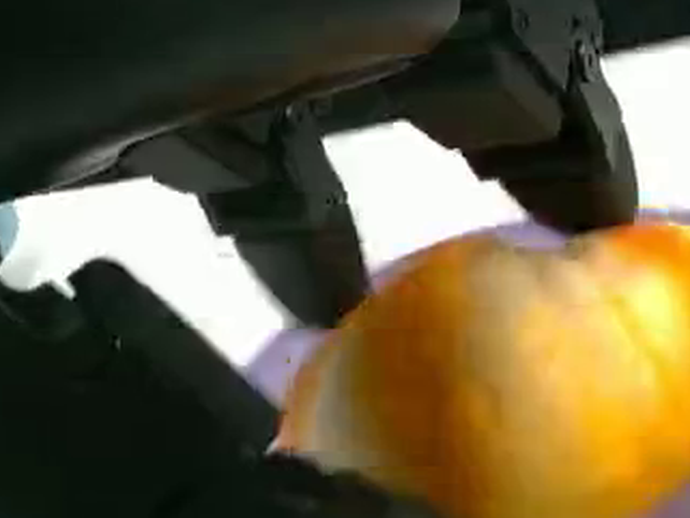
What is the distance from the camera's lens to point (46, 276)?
398 millimetres

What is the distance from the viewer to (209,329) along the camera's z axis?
329 millimetres

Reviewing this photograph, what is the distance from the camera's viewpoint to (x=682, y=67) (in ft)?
1.539

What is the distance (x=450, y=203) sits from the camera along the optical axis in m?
0.383

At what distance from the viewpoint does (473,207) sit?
375mm

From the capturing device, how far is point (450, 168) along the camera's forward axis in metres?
0.419

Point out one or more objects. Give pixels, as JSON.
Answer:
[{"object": "bread", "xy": [557, 379]}]

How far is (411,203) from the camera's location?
15.39 inches
